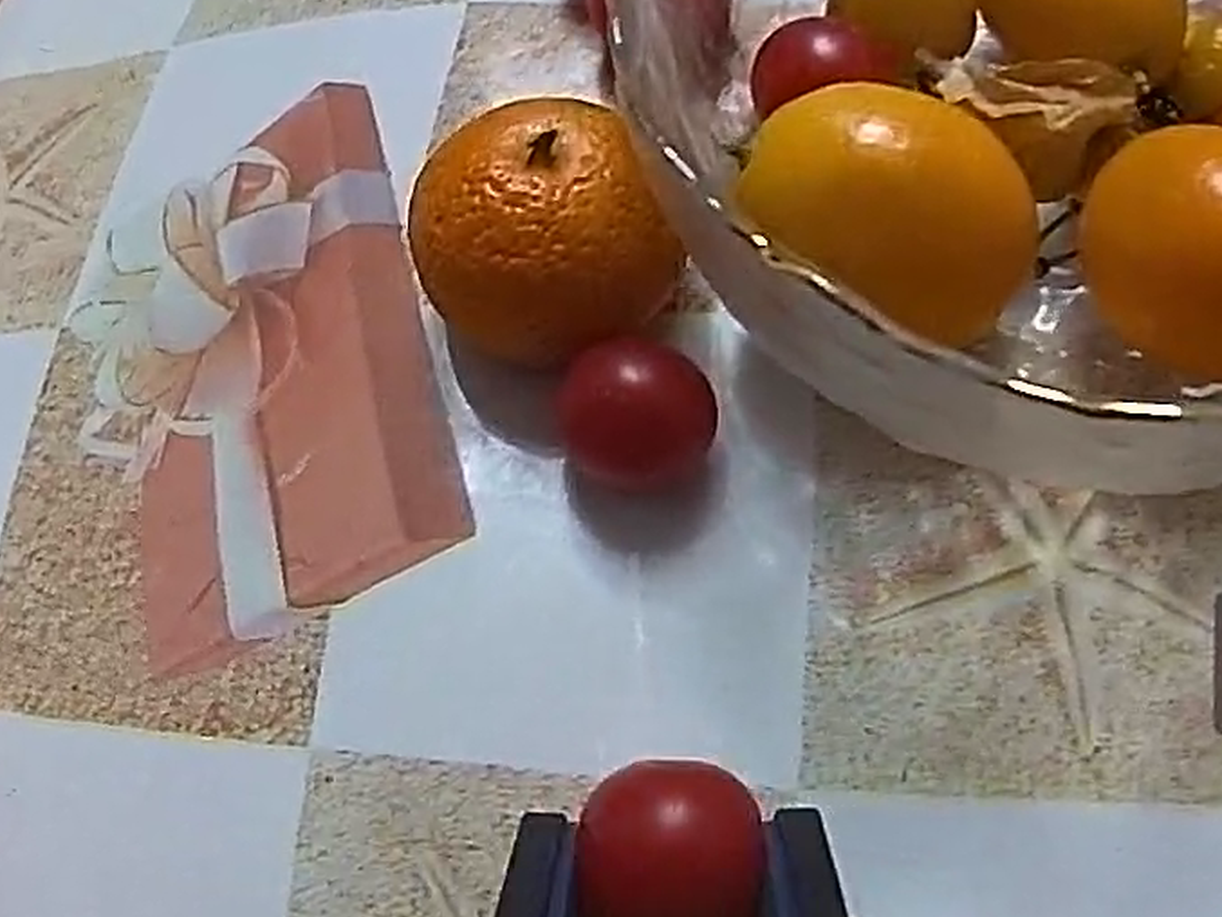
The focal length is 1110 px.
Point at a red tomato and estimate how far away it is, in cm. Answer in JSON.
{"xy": [668, 851], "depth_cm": 11.3}
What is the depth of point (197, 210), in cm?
17.4
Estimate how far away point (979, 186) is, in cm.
12.1
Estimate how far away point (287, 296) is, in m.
0.17
